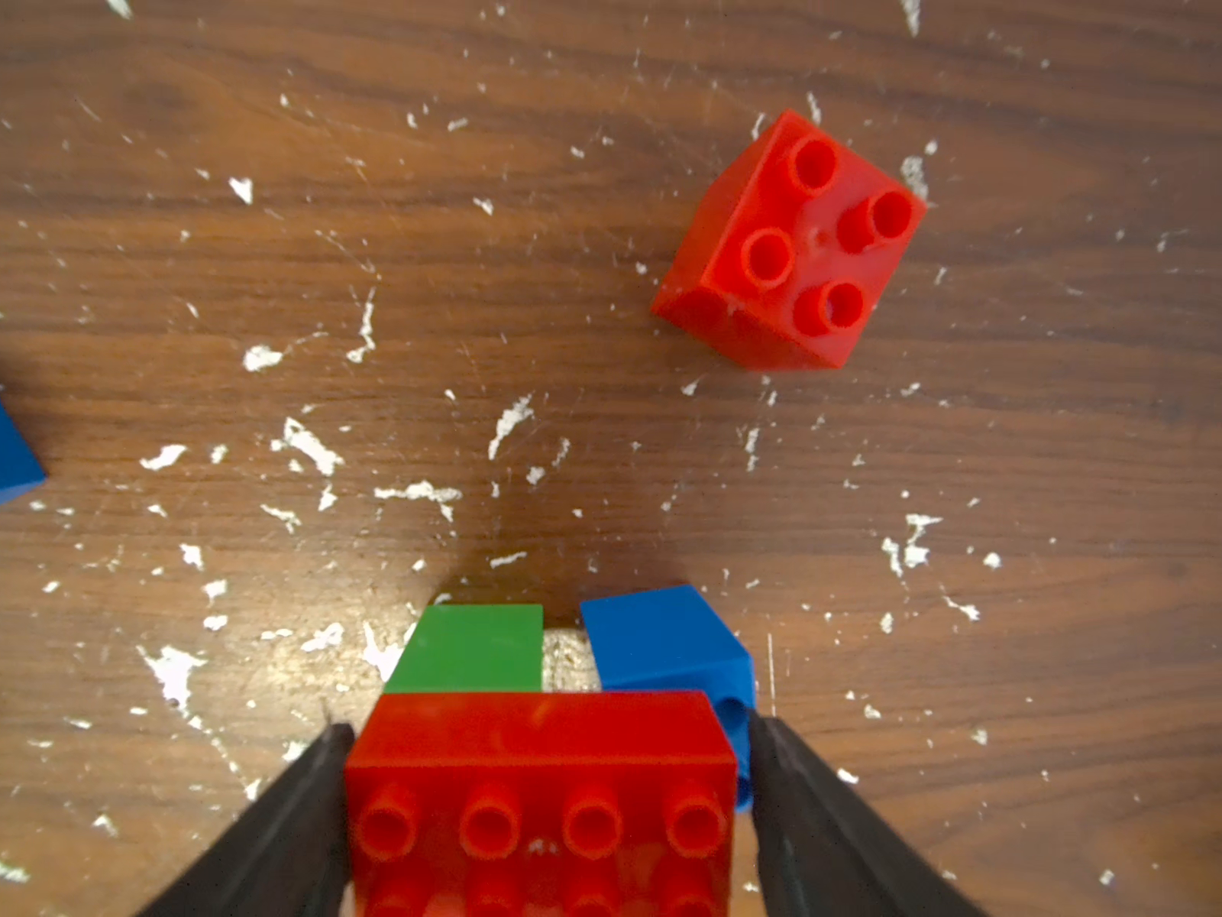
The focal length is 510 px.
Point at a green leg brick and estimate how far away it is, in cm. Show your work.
Pixel: (476, 647)
Endpoints: (405, 649), (542, 649)
Apparent span = 542 − 405 = 137 px
Actual span ≈ 2.9 cm
Depth = focal length × actual span / apparent span = 510 × 2.9 / 137 = 10.8 cm
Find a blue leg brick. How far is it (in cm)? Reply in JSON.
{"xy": [664, 644], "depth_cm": 11.2}
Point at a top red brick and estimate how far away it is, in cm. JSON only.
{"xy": [806, 221], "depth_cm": 9.3}
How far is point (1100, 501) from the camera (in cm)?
14.3
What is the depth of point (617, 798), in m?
0.074
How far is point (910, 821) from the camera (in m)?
0.155
